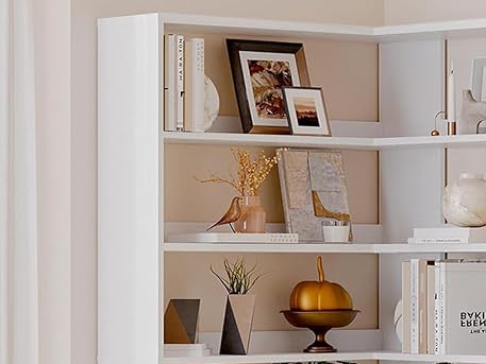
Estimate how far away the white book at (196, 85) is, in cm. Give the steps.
Edges: (195, 37), (195, 132)
Physical size: about 26.2 cm
Size in pixels = 132 - 37 = 95 px
Focal length: about 2420 px
Depth = focal length * physical size / size in pixels = 2420 * 26.2 / 95 = 667.4 cm
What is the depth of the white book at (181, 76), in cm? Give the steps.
Edges: (180, 35), (180, 130)
Physical size: about 26.1 cm
Size in pixels = 130 - 35 = 95 px
Depth = focal length * physical size / size in pixels = 2420 * 26.1 / 95 = 664.9 cm
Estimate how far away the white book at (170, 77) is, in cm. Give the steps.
Edges: (170, 33), (170, 131)
Physical size: about 26.5 cm
Size in pixels = 131 - 33 = 98 px
Depth = focal length * physical size / size in pixels = 2420 * 26.5 / 98 = 654.4 cm
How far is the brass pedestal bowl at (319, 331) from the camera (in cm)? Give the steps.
Edges: (282, 314), (357, 313)
Physical size: about 22.1 cm
Size in pixels = sqrt((357 - 282)^2 + (314 - 313)^2) = 75 px
Depth = focal length * physical size / size in pixels = 2420 * 22.1 / 75 = 713.1 cm
